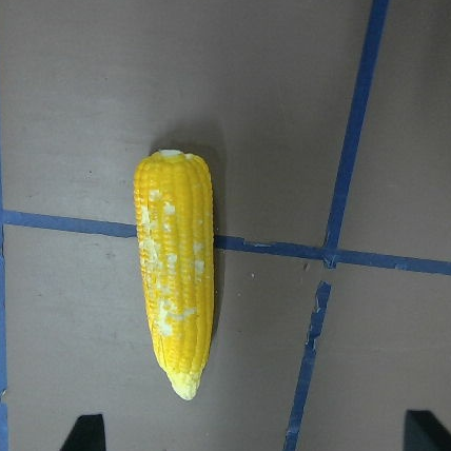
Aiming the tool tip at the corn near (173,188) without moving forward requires 3.6 centimetres left and 7.9 centimetres up.
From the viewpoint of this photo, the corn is 29.1 centimetres away.
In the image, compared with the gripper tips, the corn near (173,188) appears higher.
